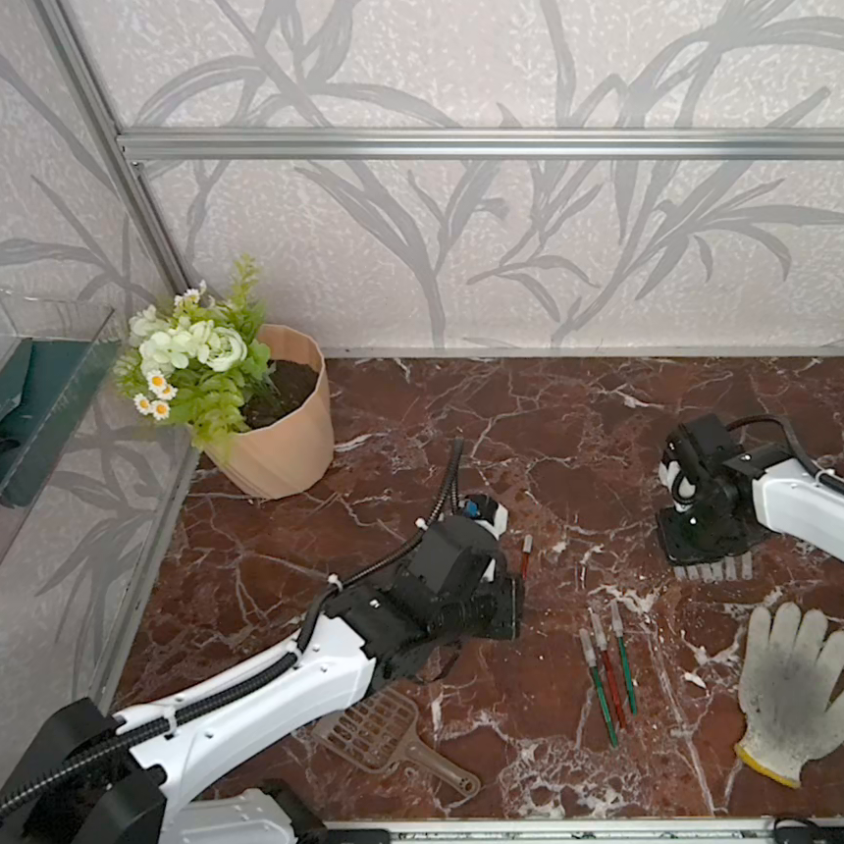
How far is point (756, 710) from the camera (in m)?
0.854
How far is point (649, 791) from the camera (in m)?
0.803
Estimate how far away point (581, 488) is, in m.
1.067
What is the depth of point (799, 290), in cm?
118.5
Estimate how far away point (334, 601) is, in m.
0.598
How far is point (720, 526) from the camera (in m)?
0.781
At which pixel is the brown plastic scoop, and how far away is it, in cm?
(377, 730), 84.4 cm
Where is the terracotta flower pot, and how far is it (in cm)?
(288, 444), 91.6 cm
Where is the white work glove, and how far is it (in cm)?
(793, 714), 84.9 cm
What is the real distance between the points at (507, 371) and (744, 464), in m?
0.575
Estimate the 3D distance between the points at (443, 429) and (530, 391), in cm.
15.9
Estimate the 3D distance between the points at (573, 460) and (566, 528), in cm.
11.9
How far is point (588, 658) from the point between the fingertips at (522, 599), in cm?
13.2
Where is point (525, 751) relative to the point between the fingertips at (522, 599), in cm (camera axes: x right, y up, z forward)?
0.3, -17.3, -0.8
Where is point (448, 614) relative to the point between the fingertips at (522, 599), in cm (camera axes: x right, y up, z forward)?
-6.8, 2.6, -16.3
